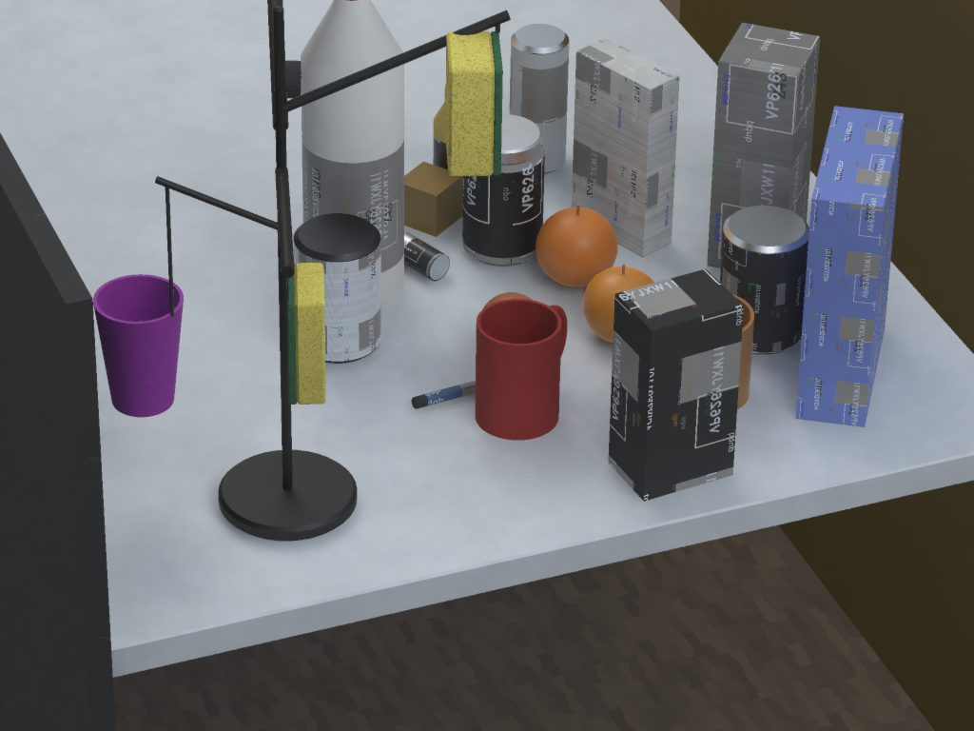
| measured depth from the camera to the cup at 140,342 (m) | 2.94 |
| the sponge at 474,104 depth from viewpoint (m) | 2.79 |
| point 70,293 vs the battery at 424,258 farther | battery at 424,258 |
